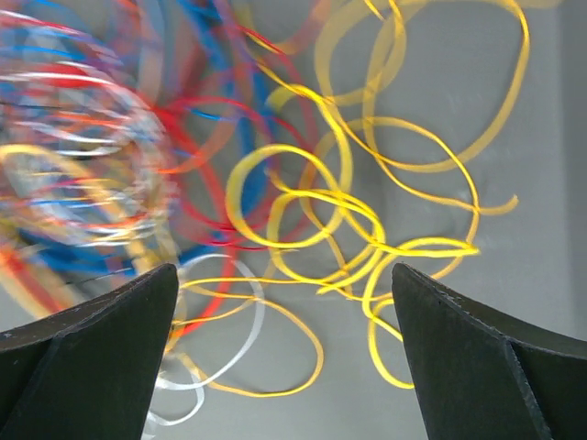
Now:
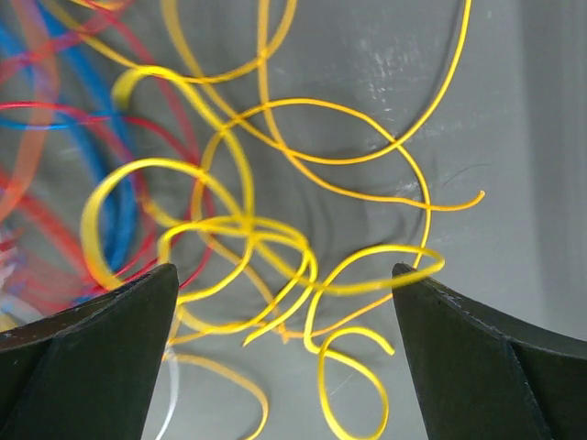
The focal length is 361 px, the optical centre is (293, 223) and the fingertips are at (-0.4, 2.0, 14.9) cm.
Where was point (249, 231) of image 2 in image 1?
[339, 201]
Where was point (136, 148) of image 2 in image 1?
[275, 138]
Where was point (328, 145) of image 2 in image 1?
[406, 154]
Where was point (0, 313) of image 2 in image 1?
[156, 243]
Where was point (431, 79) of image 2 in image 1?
[488, 117]
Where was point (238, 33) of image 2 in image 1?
[357, 71]
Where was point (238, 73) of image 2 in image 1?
[353, 98]
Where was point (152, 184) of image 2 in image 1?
[281, 165]
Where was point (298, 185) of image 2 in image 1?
[380, 180]
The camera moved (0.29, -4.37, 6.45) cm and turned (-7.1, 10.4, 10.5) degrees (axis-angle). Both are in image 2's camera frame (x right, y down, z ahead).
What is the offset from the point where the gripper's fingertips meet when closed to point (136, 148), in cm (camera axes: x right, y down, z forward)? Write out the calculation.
Same point in image 1: (275, 138)
Lens distortion: small
With the camera's turn undone = (275, 138) rotated by (7.1, -10.4, -10.5) degrees = (185, 97)
Disparity in y = 97 − 148 = -51 px
Pixels from centre = 97 − 223 = -126 px
Depth = (focal length × move down − pixels from centre × move ahead) / disparity = (361 × (-4.37) − (-126) × 6.45) / (-51) = (-1577.57 − (-812.7)) / (-51) = -764.87 / (-51) = 15.0 cm
Right of the camera = (x − centre x) × depth / focal length = (136 − 293) × 15.0 / 361 = -6.5 cm
Down from the camera = (y − centre y) × depth / focal length = (148 − 223) × 15.0 / 361 = -3.1 cm
From the fingertips = (right, down, depth) − fingertips = (-6.5, -3.1, 15.0) − (-0.4, 2.0, 14.9) = (-6.1, -5.1, 0.1) cm
Would the fingertips close on that exact spot? no
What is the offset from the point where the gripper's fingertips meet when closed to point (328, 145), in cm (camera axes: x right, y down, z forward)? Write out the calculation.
Same point in image 1: (406, 154)
Lens distortion: small
With the camera's turn undone = (406, 154) rotated by (7.1, -10.4, -10.5) degrees = (322, 96)
Disparity in y = 96 − 145 = -49 px
Pixels from centre = 96 − 223 = -127 px
Depth = (focal length × move down − pixels from centre × move ahead) / disparity = (361 × (-4.37) − (-127) × 6.45) / (-49) = (-1577.57 − (-819.15)) / (-49) = -758.42 / (-49) = 15.5 cm
Right of the camera = (x − centre x) × depth / focal length = (328 − 293) × 15.5 / 361 = 1.5 cm
Down from the camera = (y − centre y) × depth / focal length = (145 − 223) × 15.5 / 361 = -3.3 cm
From the fingertips = (right, down, depth) − fingertips = (1.5, -3.3, 15.5) − (-0.4, 2.0, 14.9) = (1.9, -5.3, 0.6) cm
Would the fingertips close on that exact spot? no
